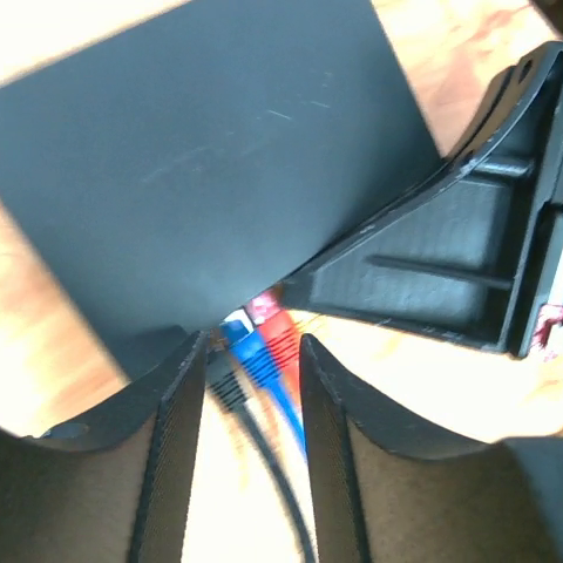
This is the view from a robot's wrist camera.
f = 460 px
Please report the distance between the fingertips and the black plug at (223, 384). (Unit: centimeters) Answer in JSON.
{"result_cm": 2.8}
